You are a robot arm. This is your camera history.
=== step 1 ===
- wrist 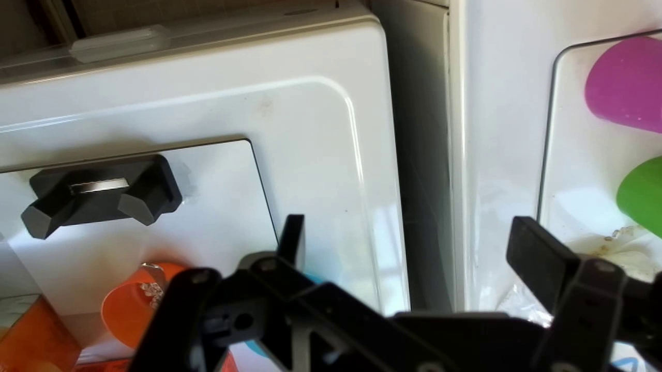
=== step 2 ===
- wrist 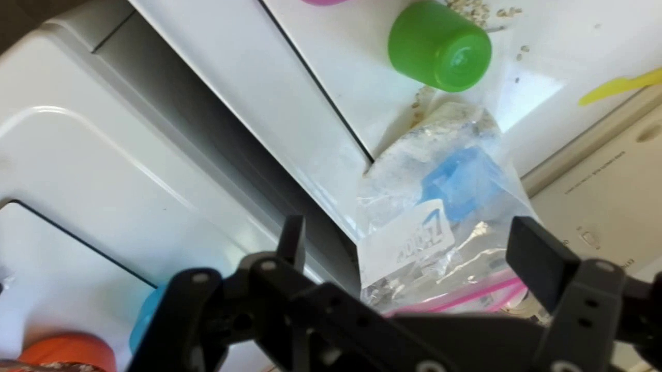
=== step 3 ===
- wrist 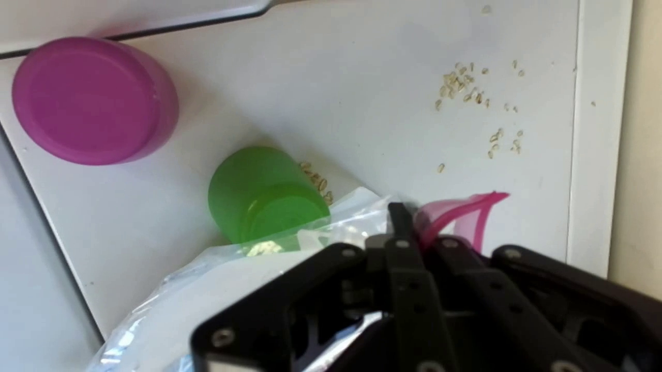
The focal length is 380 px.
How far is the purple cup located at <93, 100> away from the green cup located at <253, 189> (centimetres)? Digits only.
8.5
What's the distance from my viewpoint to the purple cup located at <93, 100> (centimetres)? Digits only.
17.0
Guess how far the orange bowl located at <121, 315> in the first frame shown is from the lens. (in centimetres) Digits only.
42.7
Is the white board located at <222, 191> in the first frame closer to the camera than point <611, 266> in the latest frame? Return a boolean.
True
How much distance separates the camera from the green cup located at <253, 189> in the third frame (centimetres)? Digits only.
21.2
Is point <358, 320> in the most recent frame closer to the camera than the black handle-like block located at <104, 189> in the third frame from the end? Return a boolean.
True
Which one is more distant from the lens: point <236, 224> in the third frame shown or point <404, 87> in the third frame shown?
point <404, 87> in the third frame shown
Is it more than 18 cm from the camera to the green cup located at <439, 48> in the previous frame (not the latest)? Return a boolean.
True
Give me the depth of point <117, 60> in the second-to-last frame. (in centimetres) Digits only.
35.8
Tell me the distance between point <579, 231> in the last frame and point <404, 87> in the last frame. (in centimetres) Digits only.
32.1
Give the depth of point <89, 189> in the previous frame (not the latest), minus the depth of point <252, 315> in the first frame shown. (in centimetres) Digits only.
25.7
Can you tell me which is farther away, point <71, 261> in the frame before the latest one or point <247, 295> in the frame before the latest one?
point <71, 261> in the frame before the latest one
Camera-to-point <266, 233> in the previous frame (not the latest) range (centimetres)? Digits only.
46.4
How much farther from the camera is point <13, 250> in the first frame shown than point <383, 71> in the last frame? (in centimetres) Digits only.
11.8
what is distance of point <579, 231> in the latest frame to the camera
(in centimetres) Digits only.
47.6
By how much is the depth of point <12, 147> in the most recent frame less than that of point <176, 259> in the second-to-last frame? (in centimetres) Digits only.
21.1
